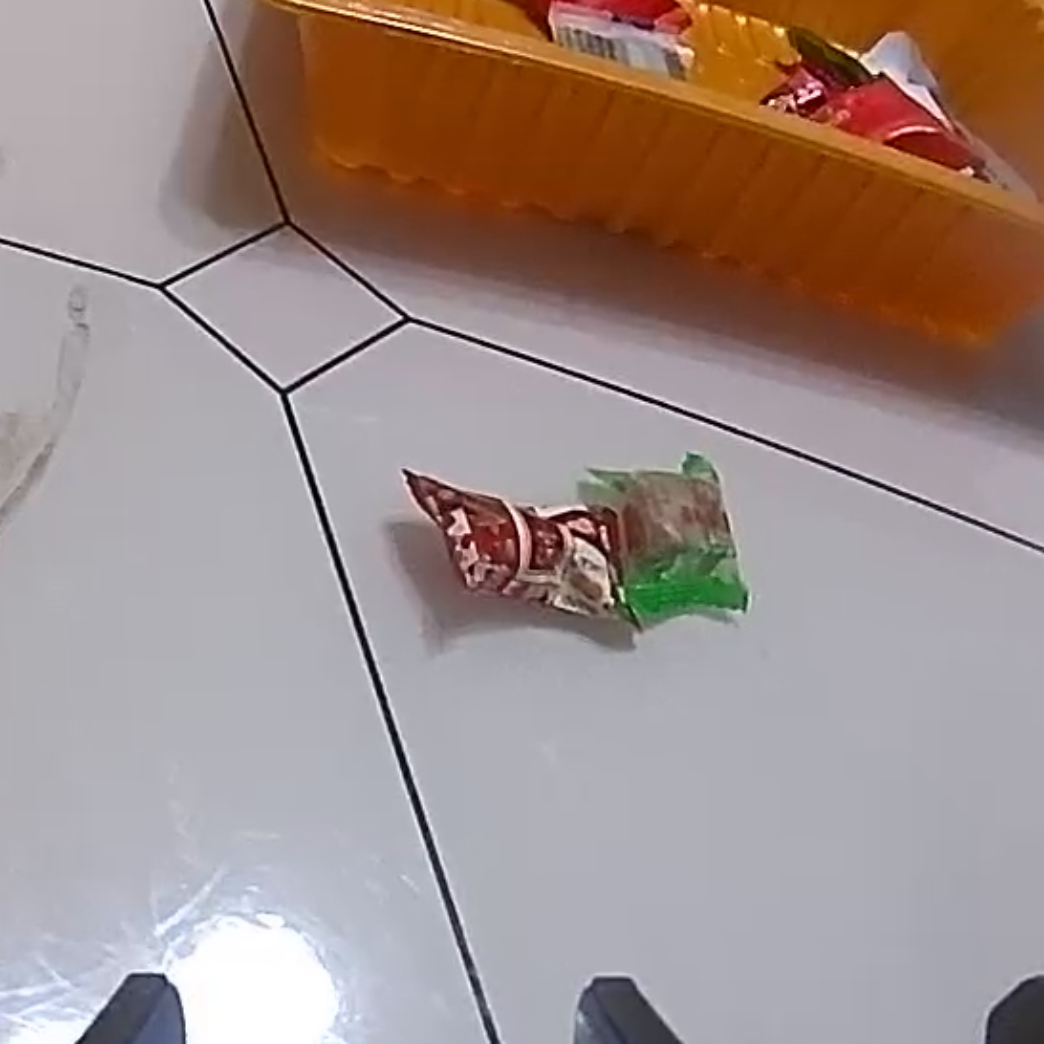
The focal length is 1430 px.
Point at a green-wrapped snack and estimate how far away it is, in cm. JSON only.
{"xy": [683, 566], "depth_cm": 31.4}
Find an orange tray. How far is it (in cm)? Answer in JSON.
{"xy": [438, 83], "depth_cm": 33.9}
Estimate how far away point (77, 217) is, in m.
0.352
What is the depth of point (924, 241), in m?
0.369
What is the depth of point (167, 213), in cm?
35.9
